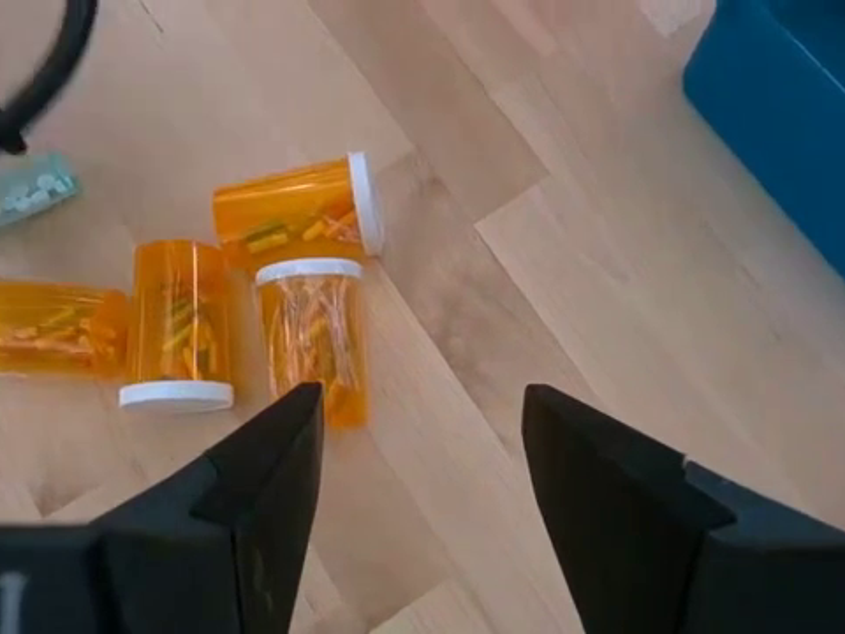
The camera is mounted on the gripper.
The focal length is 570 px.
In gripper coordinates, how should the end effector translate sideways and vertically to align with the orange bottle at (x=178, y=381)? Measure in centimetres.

8.5 centimeters left; 4.5 centimeters down

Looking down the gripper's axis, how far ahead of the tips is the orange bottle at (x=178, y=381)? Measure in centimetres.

10.2 centimeters

